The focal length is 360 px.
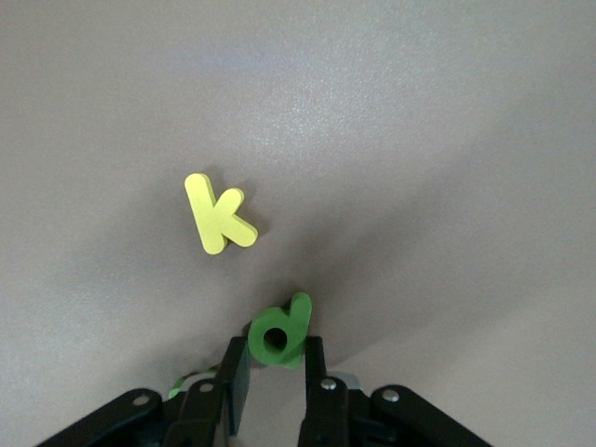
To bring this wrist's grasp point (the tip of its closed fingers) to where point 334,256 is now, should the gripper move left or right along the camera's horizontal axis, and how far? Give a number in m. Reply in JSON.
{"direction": "right", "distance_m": 0.026}

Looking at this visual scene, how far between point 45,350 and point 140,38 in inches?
5.56

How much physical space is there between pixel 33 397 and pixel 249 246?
12.3 cm

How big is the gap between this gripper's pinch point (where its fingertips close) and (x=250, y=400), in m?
0.024

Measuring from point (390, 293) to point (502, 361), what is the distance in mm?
61

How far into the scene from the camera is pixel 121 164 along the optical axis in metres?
0.148

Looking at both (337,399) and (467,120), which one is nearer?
(337,399)

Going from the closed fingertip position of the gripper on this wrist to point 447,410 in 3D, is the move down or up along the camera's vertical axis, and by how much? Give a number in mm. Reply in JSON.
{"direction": "down", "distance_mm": 26}

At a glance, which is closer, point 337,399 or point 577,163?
point 337,399

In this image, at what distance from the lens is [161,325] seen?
159 mm

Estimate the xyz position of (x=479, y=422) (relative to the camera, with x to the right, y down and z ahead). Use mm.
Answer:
(83, 92, 166)

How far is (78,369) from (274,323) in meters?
0.094

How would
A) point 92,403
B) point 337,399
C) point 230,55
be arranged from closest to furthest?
point 337,399, point 230,55, point 92,403

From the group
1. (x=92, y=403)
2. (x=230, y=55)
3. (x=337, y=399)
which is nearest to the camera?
(x=337, y=399)

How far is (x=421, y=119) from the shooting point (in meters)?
0.145

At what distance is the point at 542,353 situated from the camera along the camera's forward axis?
160 mm

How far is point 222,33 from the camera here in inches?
5.52

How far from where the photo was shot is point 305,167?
148mm

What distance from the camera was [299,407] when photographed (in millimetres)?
164

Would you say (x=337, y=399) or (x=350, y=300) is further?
(x=350, y=300)

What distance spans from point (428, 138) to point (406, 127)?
0.034 ft

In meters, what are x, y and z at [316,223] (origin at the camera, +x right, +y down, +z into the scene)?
(0.007, 0.000, 0.152)

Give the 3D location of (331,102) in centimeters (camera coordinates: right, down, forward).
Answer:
(1.3, -4.9, 14.4)

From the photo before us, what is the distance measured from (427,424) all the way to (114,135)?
151mm

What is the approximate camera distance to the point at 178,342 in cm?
16.0

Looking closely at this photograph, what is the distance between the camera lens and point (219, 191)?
0.150 meters

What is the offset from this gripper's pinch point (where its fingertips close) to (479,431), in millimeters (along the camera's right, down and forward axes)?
(94, 37, 3)
